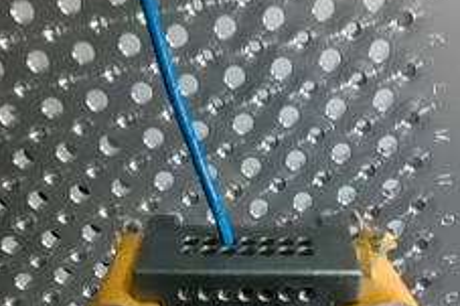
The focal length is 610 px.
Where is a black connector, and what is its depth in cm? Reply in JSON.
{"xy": [244, 284], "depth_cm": 11.9}
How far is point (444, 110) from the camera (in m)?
0.256
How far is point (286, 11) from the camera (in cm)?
24.4
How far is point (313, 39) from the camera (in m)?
0.247
